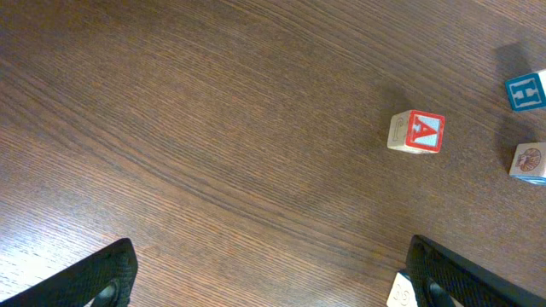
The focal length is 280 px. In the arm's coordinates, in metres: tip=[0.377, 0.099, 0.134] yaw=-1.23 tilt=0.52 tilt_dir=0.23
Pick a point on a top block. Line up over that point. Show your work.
Top block: at (524, 86)
Spot straight below the gripper: (262, 202)
Offset right in the picture ~ 0.229 m
Offset up in the picture ~ 0.103 m
Picture right, in the arm's axes = (cos(yaw), sin(yaw)) = (cos(-1.23), sin(-1.23)) = (0.334, -0.942)
Picture up, in the arm's axes = (-sin(yaw), cos(yaw)) = (0.942, 0.334)
Move = offset right * picture right + offset up * picture up = 0.229 * (0.334, -0.942) + 0.103 * (0.942, 0.334) = (0.174, -0.181) m
Goal = tip + move = (0.377, 0.099) + (0.174, -0.181) = (0.551, -0.082) m
Distance to move = sqrt(0.174**2 + (-0.181)**2) = 0.251 m
Lined up already (within 0.02 m)? 0.251 >= 0.02, so no
